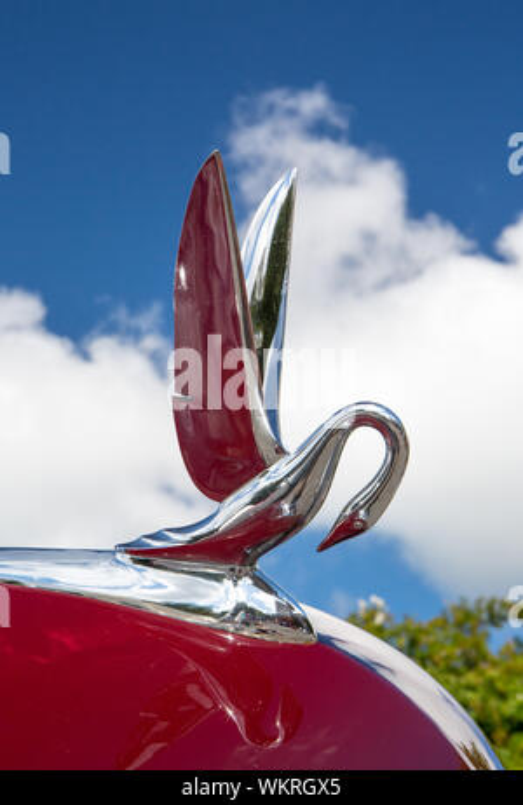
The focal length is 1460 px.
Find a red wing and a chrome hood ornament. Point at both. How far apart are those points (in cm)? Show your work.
Red wing: at (213, 338), depth ~ 66.1 cm
Chrome hood ornament: at (253, 427), depth ~ 66.0 cm
Difference in the image plane ~ 4.4 cm
Depth difference = 66.1 - 66.0 = 0.1 cm
Distance = sqrt(difference in the image plane**2 + depth difference**2) = sqrt(4.4**2 + 0.1**2) = 4.4 cm
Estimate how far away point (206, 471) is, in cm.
67.4
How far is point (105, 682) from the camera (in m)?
0.59
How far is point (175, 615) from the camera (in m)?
0.63
